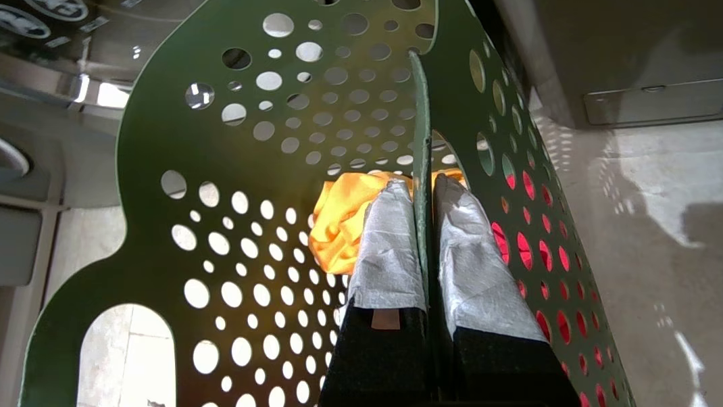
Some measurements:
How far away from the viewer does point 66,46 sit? roughly 46.1 cm
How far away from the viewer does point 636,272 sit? roughly 59.2 cm
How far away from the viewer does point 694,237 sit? roughly 56.6 cm
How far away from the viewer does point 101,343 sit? roughly 128.8 cm
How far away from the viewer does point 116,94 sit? roughly 55.0 cm
